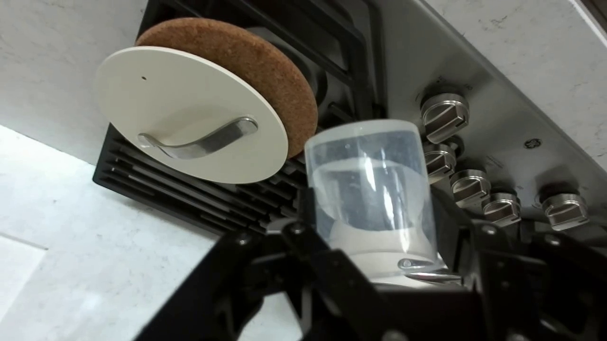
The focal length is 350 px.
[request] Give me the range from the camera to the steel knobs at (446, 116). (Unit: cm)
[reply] 31.8
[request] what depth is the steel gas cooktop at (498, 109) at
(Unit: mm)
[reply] 339
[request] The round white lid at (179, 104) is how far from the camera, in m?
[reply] 0.334
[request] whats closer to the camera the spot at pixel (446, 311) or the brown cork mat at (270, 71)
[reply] spot at pixel (446, 311)
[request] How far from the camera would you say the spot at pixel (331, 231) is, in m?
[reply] 0.152
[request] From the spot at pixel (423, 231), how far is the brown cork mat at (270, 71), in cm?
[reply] 19.4
